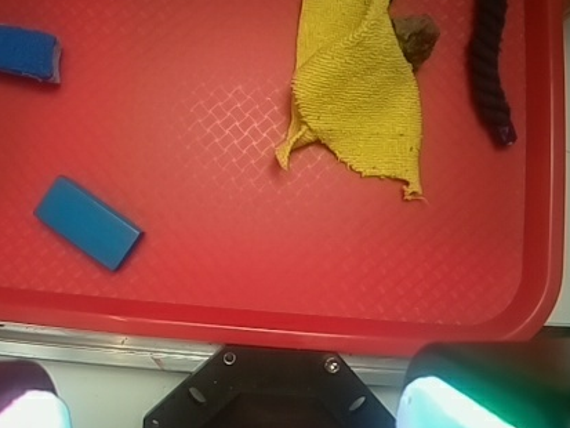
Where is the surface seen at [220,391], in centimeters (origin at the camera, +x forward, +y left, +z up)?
(27.5, 3.9, -10.9)

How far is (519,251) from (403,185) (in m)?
0.092

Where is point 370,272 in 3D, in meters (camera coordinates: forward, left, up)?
(0.305, -0.056, -0.038)

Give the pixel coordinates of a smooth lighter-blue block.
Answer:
(87, 224)

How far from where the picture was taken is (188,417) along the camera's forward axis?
268mm

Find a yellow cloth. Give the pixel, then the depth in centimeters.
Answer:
(356, 87), 29.5 centimeters

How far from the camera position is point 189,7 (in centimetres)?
29.8

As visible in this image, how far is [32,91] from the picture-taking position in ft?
0.921

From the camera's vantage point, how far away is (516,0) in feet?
1.084

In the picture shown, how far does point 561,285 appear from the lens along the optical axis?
0.312m

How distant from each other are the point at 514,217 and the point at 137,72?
270mm

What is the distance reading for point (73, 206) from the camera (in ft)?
0.891

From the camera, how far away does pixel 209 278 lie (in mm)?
289

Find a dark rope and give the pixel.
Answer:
[483, 17]

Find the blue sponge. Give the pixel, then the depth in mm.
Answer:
(7, 51), 267 mm

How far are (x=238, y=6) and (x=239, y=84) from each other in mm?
55

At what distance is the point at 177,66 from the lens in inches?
11.60

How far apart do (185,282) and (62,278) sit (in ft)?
0.262
